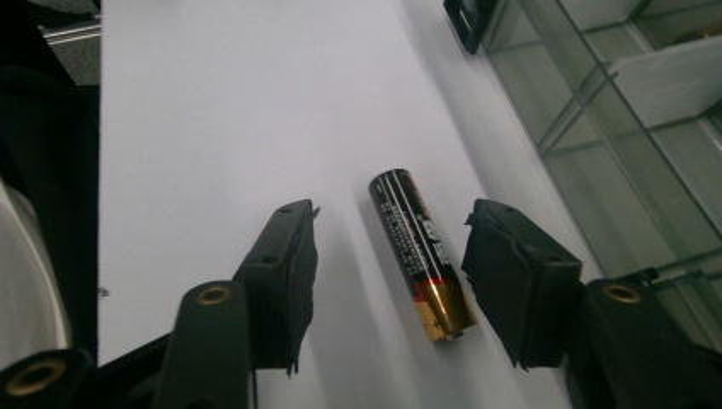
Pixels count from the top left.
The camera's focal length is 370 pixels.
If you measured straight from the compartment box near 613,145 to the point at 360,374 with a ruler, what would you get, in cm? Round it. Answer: ~9 centimetres
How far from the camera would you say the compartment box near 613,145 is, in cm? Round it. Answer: ~9 centimetres
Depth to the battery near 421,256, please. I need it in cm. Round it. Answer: ~10 centimetres
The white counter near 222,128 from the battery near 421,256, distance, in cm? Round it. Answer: ~9 centimetres
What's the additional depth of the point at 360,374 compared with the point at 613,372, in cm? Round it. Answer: ~5 centimetres
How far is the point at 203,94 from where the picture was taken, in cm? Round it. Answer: ~14 centimetres
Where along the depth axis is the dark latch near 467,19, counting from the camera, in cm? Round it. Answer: ~13 centimetres
